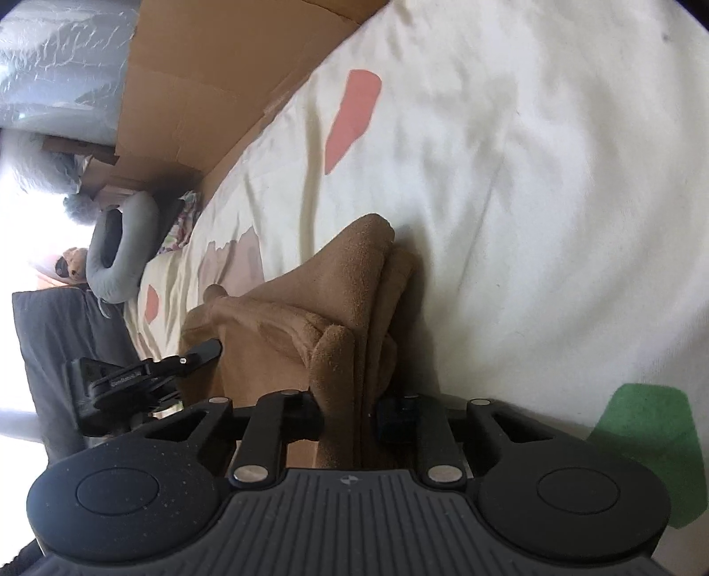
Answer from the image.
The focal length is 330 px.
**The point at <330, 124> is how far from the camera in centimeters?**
20.5 centimeters.

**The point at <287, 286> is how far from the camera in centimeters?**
15.6 centimeters.

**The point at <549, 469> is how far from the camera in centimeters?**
5.1 centimeters.

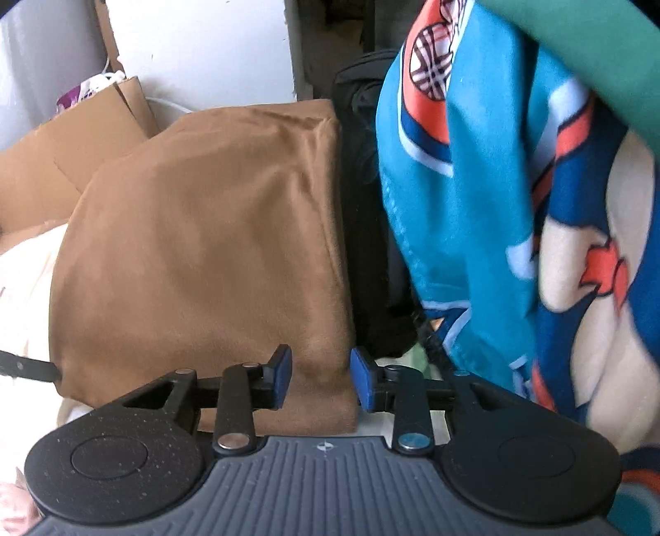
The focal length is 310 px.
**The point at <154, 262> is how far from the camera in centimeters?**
19.3 centimeters.

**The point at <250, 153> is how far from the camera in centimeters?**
25.7 centimeters.

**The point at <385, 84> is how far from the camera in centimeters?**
17.9 centimeters.

